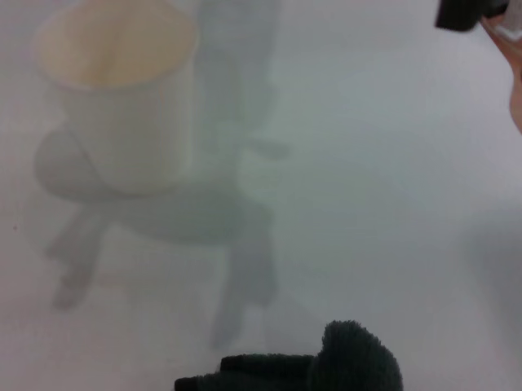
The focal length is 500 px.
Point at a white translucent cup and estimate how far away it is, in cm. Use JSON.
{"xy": [115, 57], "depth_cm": 24.1}
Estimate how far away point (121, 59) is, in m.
0.24
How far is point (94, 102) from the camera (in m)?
0.20
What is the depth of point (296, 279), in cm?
23.7
